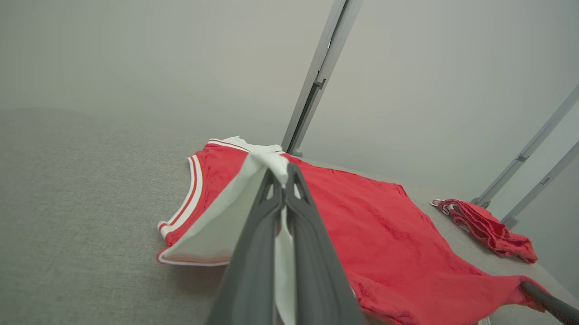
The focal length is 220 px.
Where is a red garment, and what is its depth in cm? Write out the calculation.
Location: (507, 243)
Opposite edges: (480, 241), (496, 219)
Span in pixels = √((496 − 480)² + (241 − 219)²) = 27 px
True span ≈ 5.0 cm
Distance from the camera = focal length × true span / span in pixels = 220 × 5.0 / 27 = 40.7 cm
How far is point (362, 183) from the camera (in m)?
0.460
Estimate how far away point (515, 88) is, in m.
0.790
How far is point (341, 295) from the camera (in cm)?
5.3
